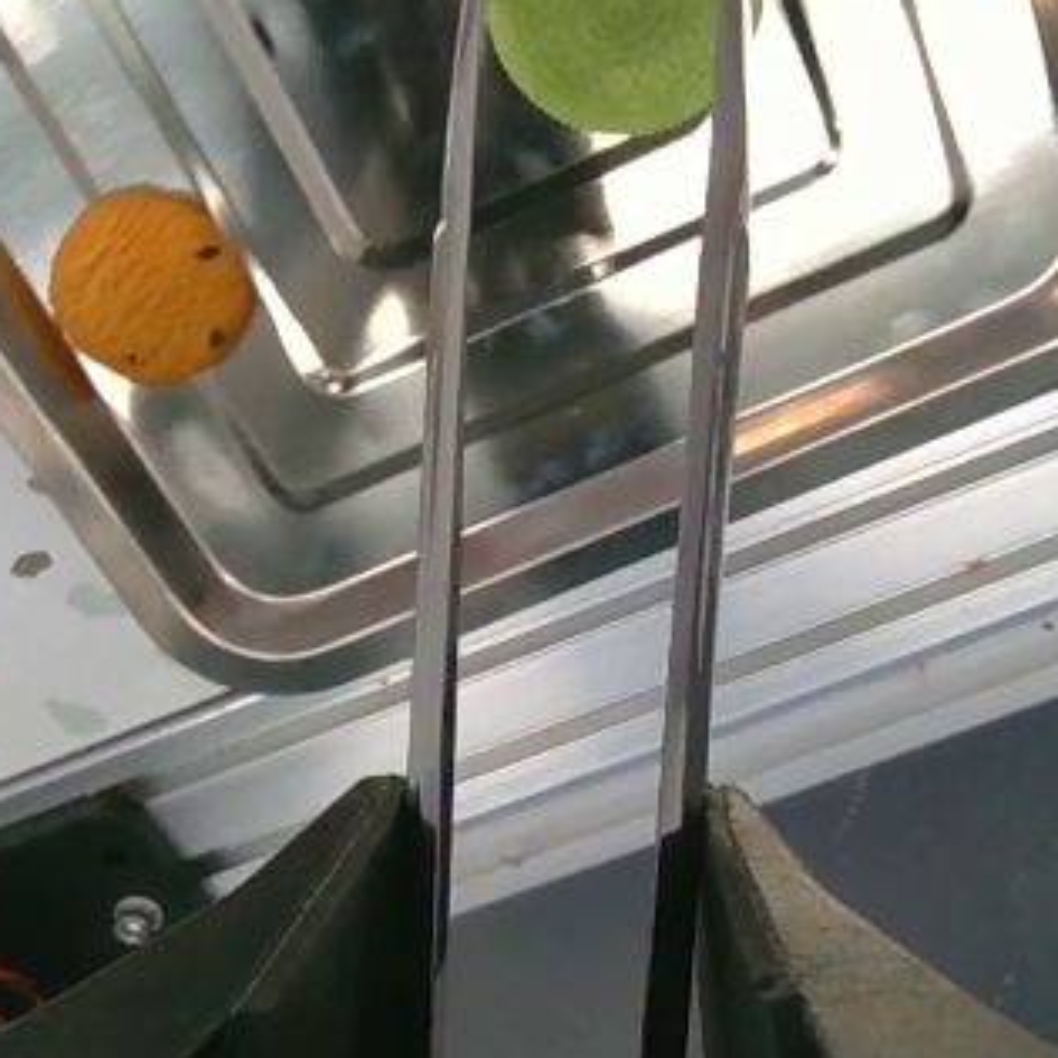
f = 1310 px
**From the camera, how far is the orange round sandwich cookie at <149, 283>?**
278 mm

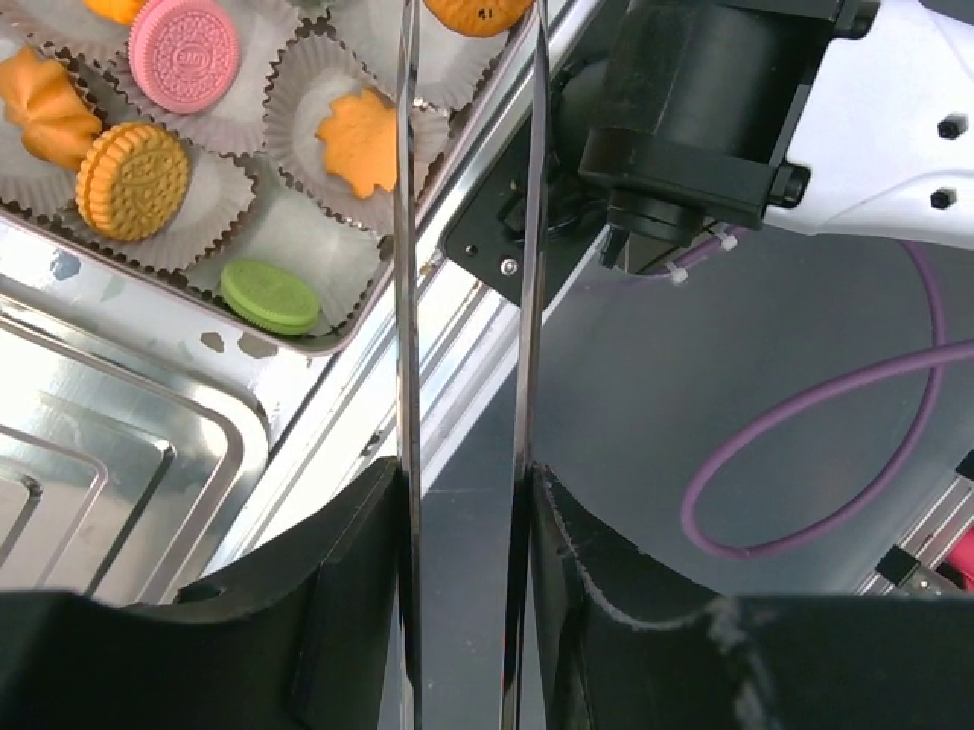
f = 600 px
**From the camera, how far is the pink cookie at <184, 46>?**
220 mm

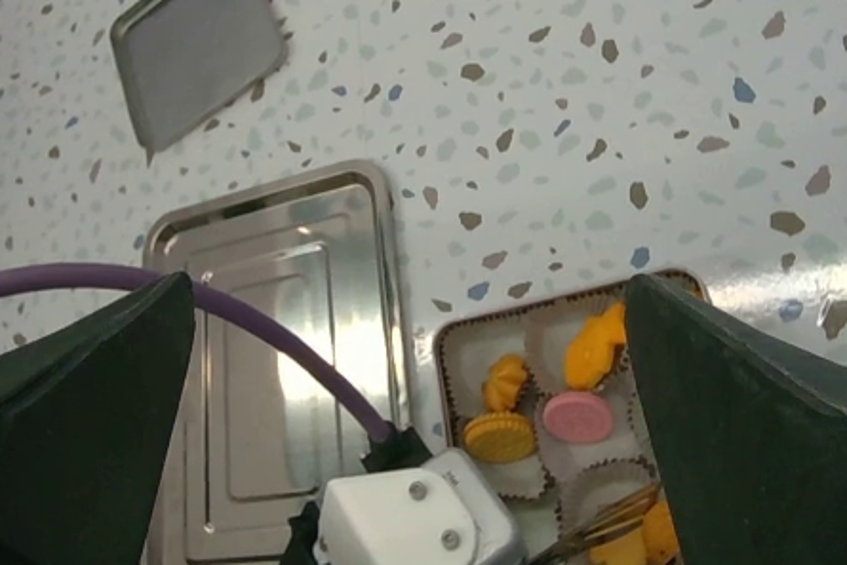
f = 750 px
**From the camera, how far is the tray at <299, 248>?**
643 mm

